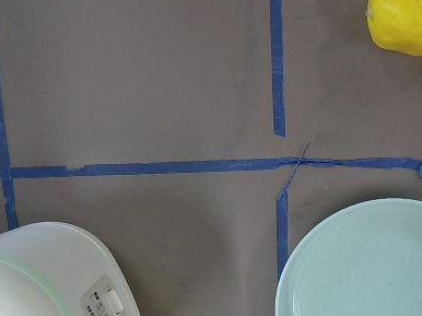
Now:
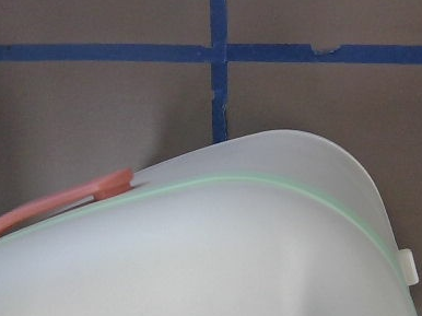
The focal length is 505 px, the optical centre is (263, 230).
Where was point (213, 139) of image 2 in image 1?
[8, 229]
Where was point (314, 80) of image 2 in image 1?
[71, 187]
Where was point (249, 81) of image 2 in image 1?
[28, 190]
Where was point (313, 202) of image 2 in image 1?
[2, 265]
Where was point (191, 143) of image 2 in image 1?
out of view
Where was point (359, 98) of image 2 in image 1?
[101, 197]
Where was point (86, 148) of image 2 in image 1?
out of view
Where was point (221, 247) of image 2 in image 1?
out of view
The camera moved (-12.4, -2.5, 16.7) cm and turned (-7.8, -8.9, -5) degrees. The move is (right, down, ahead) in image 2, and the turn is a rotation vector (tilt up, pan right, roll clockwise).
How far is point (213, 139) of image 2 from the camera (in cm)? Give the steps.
Match in image 1: (8, 229)
Lens distortion: small
Corrected for the turn = (8, 229) rotated by (7.8, 8.9, 5) degrees = (101, 144)
Parallax in x = 101 − 213 = -112 px
Pixels from centre = 101 − 263 = -162 px
Depth = (focal length × move right − pixels from centre × move ahead) / parallax = (505 × (-12.4) − (-162) × 16.7) / (-112) = (-6262 − (-2705.4)) / (-112) = -3556.6 / (-112) = 31.8 cm
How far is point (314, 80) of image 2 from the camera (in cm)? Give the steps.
Match in image 1: (71, 187)
Lens distortion: small
Corrected for the turn = (71, 187) rotated by (7.8, 8.9, 5) degrees = (160, 107)
Parallax in x = 160 − 314 = -154 px
Pixels from centre = 160 − 263 = -103 px
Depth = (focal length × move right − pixels from centre × move ahead) / parallax = (505 × (-12.4) − (-103) × 16.7) / (-154) = (-6262 − (-1720.1)) / (-154) = -4541.9 / (-154) = 29.5 cm
